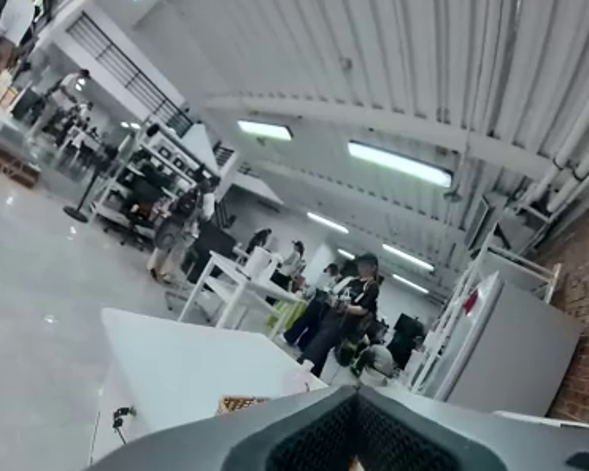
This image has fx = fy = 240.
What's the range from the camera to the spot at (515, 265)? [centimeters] 126.5 centimeters
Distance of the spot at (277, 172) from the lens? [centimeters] 510.8 centimeters
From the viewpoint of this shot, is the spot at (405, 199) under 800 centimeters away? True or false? True
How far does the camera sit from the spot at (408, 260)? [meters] 4.324 meters
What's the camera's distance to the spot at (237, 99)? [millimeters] 3815 millimeters
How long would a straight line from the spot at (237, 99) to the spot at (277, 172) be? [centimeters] 168.7 centimeters
